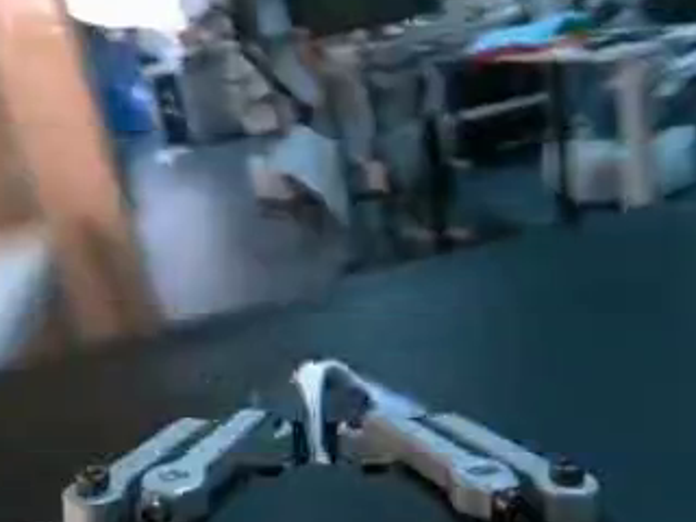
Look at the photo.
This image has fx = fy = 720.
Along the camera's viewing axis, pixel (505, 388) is 1.5 ft out.
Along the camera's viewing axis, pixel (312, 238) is 11.6 ft out.
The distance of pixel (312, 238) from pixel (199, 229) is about 2.9 ft.
